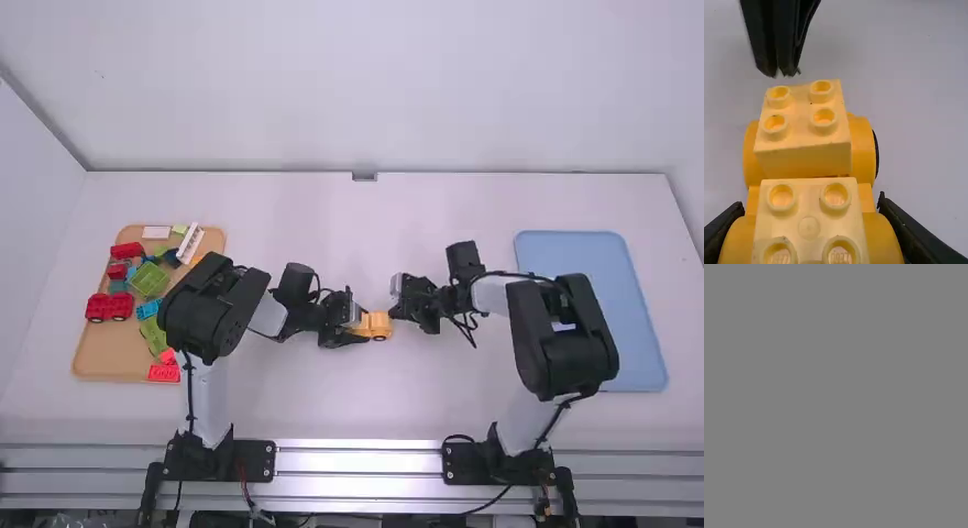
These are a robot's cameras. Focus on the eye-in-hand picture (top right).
**My fingers need to get to the yellow blocks at (x=803, y=159). Left or right, up or down, forward or back, by how much each in millimetres? Digits only. Use signs: + is left and down and forward.**
[3, -34, -10]

